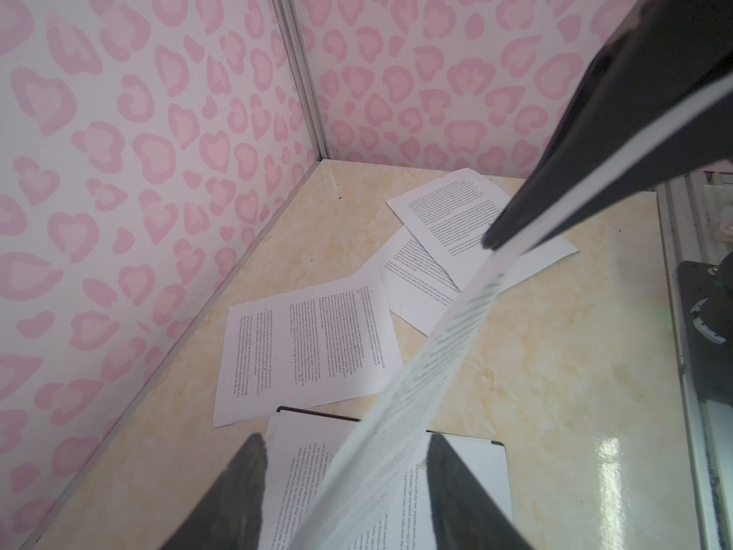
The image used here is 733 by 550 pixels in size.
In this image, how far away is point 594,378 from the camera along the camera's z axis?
1.380ft

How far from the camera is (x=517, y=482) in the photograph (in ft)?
1.20

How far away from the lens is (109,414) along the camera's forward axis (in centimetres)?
47.6

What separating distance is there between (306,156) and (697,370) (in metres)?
0.81

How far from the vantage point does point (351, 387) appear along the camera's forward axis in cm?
45.3

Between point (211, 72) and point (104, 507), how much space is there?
2.170 ft

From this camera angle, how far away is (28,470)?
0.39 m

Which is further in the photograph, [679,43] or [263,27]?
[263,27]

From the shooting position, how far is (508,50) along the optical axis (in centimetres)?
58.1

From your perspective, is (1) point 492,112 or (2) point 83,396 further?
(1) point 492,112

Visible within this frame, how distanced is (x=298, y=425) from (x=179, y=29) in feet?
1.97

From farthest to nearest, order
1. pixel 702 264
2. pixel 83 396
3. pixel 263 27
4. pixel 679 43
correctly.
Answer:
1. pixel 263 27
2. pixel 702 264
3. pixel 83 396
4. pixel 679 43

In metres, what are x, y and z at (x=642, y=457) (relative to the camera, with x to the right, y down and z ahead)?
(0.305, 0.189, 0.367)

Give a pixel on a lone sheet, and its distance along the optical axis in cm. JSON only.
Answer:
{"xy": [305, 347], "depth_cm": 50.2}

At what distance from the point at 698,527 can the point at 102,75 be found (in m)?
0.84

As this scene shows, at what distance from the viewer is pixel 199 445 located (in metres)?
0.43

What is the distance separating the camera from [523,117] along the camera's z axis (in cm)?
65.0

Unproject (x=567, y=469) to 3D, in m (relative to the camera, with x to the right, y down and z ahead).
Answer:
(0.226, 0.206, 0.367)
